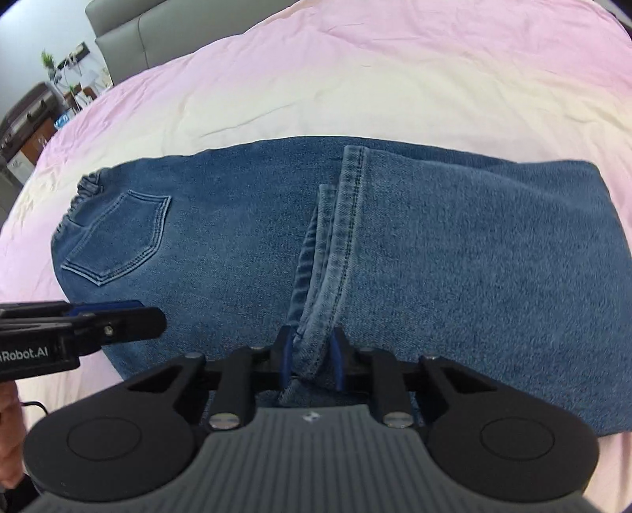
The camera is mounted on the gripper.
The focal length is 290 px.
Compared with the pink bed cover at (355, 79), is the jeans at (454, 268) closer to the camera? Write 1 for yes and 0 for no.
1

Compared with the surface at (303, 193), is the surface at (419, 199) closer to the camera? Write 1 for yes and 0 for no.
1

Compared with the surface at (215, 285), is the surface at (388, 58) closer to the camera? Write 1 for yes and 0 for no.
0

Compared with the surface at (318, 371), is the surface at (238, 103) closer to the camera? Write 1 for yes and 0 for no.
0

